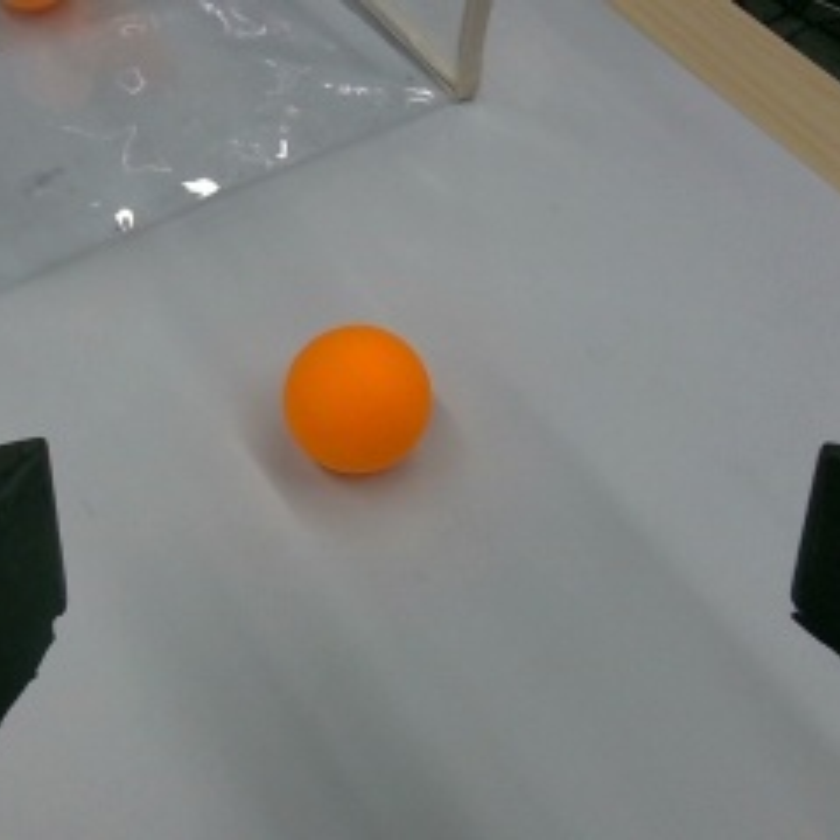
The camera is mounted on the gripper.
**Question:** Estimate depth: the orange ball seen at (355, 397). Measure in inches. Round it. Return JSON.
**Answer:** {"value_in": 7}

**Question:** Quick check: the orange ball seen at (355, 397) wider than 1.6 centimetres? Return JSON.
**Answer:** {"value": true}

